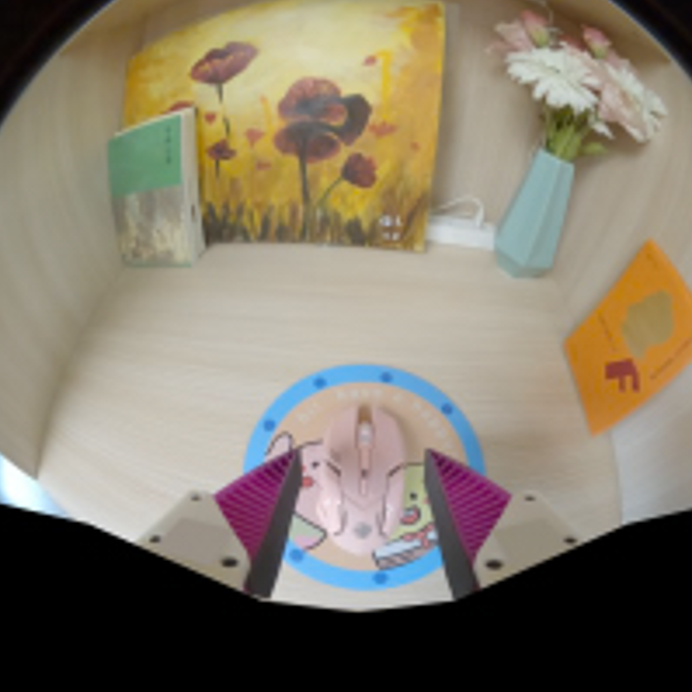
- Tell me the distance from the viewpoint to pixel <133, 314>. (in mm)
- 353 mm from the camera.
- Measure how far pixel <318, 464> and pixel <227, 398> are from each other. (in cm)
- About 11.3 cm.
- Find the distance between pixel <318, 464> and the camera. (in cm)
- Approximately 25.0 cm.
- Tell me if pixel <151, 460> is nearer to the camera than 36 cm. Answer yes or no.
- Yes
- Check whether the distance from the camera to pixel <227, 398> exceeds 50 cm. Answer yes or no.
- No
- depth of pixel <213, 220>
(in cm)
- Estimated at 40.7 cm.
